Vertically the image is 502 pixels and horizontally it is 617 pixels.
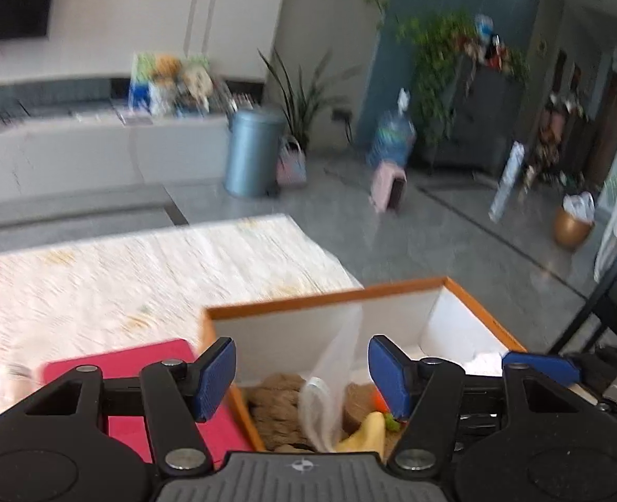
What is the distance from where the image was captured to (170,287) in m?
0.491

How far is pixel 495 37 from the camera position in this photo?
260.7cm

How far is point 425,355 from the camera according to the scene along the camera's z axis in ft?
1.553

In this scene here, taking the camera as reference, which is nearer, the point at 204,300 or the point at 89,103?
the point at 204,300

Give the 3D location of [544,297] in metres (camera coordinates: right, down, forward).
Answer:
(1.074, 0.210, 1.540)

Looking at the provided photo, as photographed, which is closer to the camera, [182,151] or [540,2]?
[182,151]

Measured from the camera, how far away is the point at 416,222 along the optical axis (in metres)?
1.923

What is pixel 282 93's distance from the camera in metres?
2.068

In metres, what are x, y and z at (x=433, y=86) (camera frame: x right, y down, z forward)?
(0.861, -1.128, 2.421)

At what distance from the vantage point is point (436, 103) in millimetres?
2469

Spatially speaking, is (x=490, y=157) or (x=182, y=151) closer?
(x=182, y=151)

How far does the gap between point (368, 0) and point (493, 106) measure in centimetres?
138.2

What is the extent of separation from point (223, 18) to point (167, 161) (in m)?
0.778

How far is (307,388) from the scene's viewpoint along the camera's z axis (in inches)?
11.22

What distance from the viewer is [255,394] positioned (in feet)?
1.036

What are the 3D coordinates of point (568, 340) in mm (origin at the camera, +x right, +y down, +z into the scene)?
(664, 225, 817)

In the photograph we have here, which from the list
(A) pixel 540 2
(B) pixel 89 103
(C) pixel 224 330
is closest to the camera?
(C) pixel 224 330

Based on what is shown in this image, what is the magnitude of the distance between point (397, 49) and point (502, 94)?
1.096 metres

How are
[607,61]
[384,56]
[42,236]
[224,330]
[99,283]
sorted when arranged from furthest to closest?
[607,61], [384,56], [42,236], [99,283], [224,330]

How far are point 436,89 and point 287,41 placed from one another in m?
1.117

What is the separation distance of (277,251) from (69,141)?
1.261 m

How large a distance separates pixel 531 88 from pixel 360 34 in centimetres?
241.5

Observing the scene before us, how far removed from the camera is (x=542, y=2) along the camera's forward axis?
283.4 cm
